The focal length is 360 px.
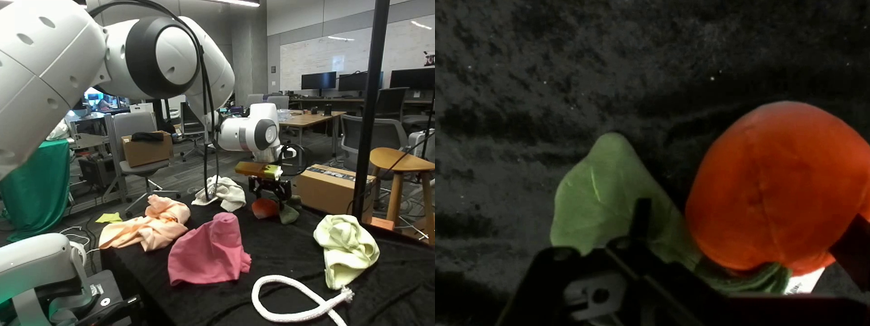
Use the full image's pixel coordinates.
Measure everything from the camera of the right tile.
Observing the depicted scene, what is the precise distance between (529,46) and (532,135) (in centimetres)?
4.5

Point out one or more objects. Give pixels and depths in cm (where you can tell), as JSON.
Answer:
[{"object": "matte green leaf", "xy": [597, 197], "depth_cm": 16.2}, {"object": "white tag", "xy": [806, 281]}, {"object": "velvety black tabletop", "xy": [577, 74], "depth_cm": 18.0}]

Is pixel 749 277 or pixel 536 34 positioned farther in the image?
pixel 536 34

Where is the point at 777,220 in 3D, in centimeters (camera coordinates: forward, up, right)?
(12.9, -2.1, 4.6)

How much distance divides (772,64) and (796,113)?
43 millimetres

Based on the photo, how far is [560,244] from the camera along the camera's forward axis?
0.156m

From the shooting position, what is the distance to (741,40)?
0.167 metres

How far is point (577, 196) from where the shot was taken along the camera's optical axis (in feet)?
0.537

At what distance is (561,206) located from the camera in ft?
0.537

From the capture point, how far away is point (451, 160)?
0.202 metres

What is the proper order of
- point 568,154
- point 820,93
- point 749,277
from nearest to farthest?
point 749,277 < point 820,93 < point 568,154

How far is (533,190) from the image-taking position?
0.203m

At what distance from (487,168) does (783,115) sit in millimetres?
156

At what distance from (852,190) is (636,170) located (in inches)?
3.62

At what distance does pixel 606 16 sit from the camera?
0.170 metres

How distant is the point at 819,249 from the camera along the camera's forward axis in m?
0.131

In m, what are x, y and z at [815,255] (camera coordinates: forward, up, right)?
(0.131, -0.035, 0.061)

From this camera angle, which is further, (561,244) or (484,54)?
(484,54)
